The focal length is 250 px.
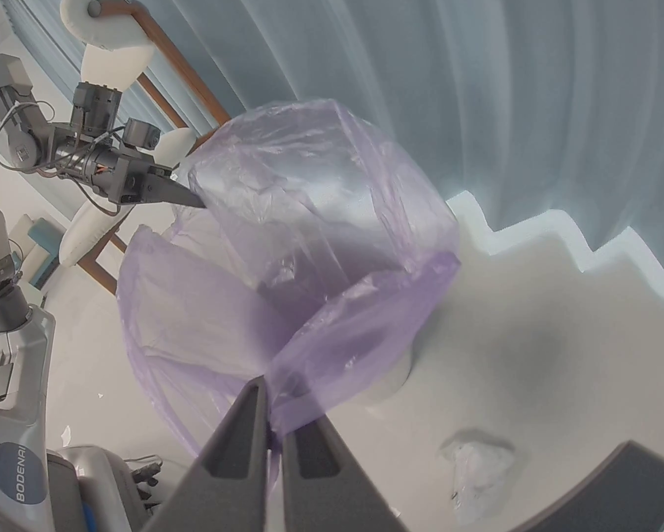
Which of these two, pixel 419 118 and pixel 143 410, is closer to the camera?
pixel 419 118

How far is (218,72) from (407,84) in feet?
1.783

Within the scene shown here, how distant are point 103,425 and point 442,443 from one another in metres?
0.954

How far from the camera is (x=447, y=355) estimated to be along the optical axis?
0.452 metres

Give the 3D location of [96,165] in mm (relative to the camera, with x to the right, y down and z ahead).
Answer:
(-246, -106, 188)

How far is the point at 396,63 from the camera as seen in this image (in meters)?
0.354

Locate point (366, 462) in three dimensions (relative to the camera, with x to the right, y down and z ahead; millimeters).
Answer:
(72, 330, 384)

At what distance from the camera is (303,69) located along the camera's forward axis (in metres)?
0.443

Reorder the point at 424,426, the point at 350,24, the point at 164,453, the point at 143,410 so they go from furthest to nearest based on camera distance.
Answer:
1. the point at 143,410
2. the point at 164,453
3. the point at 424,426
4. the point at 350,24

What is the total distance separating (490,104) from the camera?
322 millimetres

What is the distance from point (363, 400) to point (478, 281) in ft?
1.061

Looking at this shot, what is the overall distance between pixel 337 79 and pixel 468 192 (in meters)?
0.390

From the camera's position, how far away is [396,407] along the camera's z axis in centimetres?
42.6

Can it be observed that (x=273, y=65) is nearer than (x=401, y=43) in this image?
No

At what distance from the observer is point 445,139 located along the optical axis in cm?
48.1

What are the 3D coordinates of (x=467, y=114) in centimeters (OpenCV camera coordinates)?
(26.4, -27.2, 42.0)

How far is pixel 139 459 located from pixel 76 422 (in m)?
0.492

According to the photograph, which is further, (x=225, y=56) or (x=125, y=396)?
(x=125, y=396)

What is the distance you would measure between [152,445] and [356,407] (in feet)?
1.751

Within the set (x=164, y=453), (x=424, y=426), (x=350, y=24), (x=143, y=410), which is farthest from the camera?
(x=143, y=410)

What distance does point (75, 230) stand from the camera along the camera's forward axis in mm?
288

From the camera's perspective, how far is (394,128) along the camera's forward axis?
0.442 metres

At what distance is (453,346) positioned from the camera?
17.97 inches
